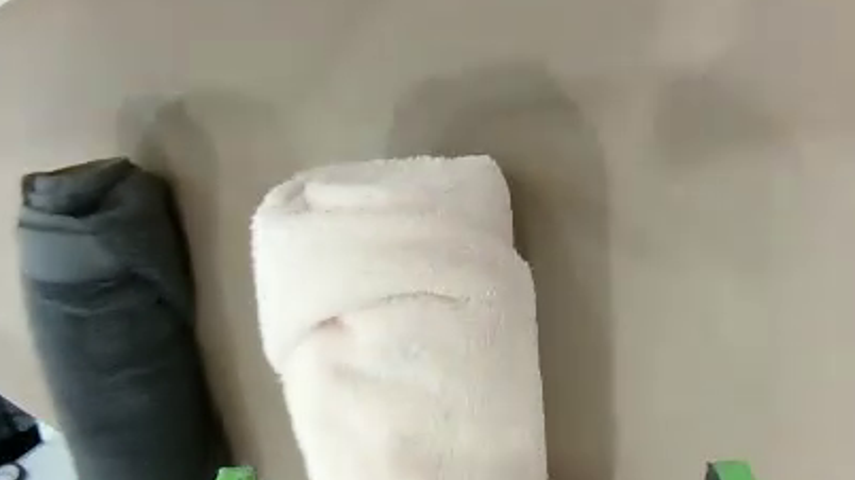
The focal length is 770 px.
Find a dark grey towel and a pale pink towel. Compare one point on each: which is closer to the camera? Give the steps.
Dark grey towel: at (111, 345), depth ~ 30.5 cm
Pale pink towel: at (424, 406), depth ~ 20.2 cm
Comparison: 20.2 < 30.5
Closer: pale pink towel
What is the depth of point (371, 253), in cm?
19.3
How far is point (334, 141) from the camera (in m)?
0.27
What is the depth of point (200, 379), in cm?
35.8
